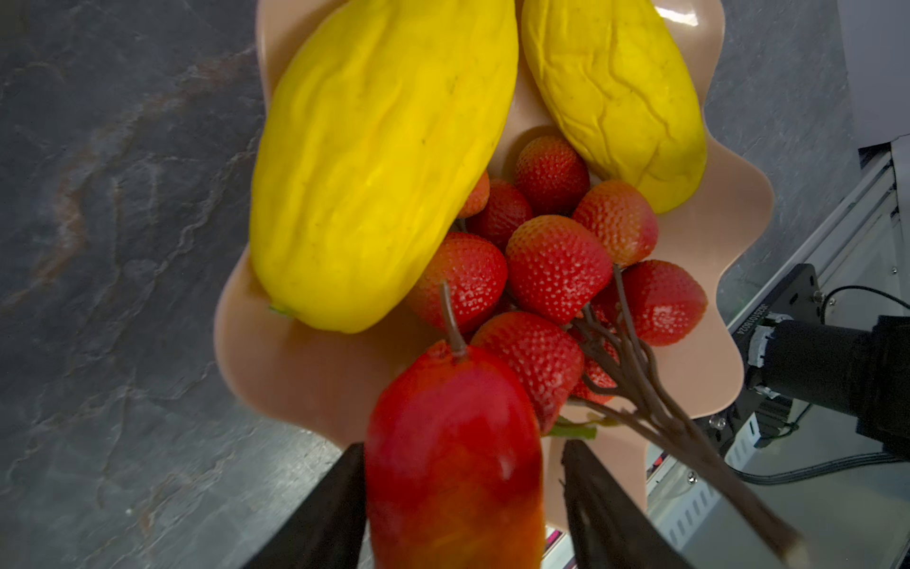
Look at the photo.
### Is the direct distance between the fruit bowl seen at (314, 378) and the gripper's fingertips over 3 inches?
No.

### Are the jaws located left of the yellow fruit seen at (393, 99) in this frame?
No.

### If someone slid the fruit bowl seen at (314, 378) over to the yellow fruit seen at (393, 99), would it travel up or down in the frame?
Up.

